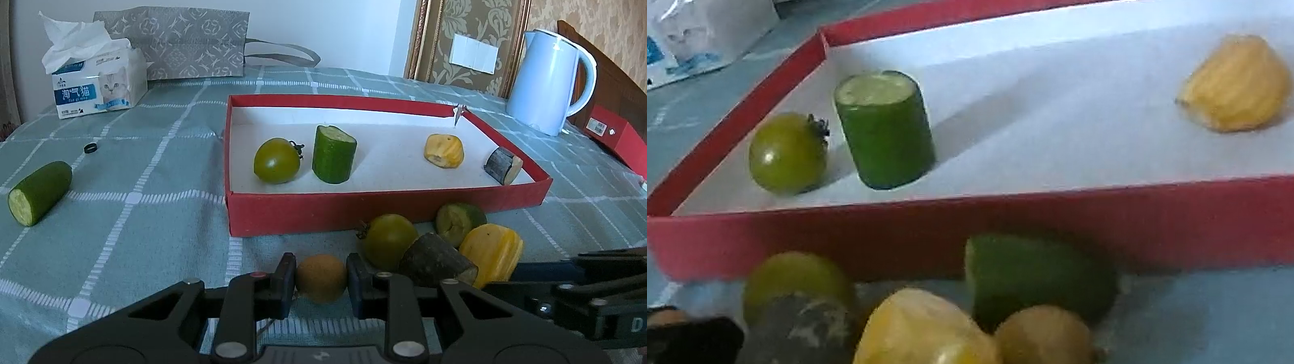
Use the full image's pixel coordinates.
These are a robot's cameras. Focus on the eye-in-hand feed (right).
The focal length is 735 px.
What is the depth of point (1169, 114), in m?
0.269
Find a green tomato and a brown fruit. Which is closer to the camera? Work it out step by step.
Green tomato: pixel (795, 280), depth ≈ 21.3 cm
Brown fruit: pixel (1047, 363), depth ≈ 16.2 cm
Depths: 16.2 < 21.3
Closer to the camera: brown fruit
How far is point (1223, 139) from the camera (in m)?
0.245
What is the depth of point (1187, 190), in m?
0.180
